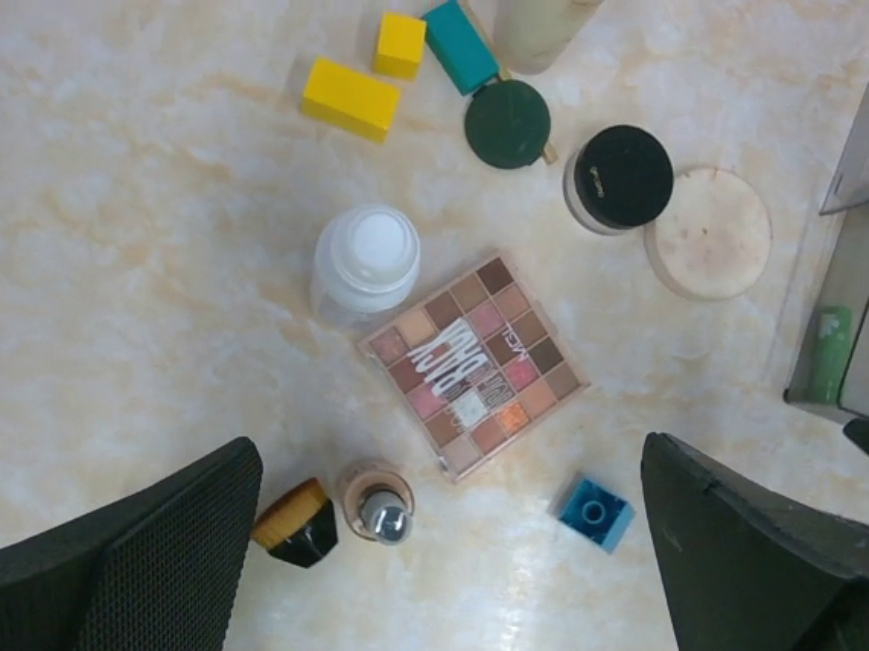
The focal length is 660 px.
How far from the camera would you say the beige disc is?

426 millimetres

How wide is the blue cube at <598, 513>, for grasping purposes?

38 millimetres

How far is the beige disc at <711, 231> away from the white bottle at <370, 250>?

280 millimetres

